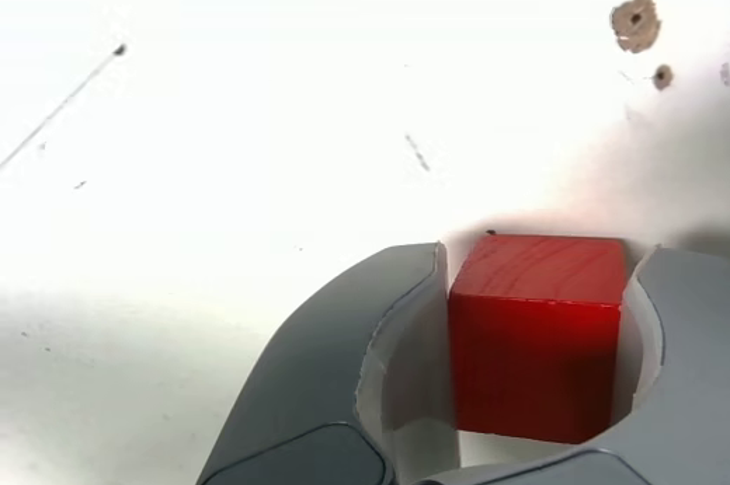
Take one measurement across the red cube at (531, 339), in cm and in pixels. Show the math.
Physical size ≈ 5.4 cm
Edge pixels: (521, 436), (543, 235)
Apparent size = √((543 − 521)² + (436 − 235)²) = 202 px
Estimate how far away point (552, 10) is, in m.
0.13
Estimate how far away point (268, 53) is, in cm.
15.3
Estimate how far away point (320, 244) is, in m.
0.18
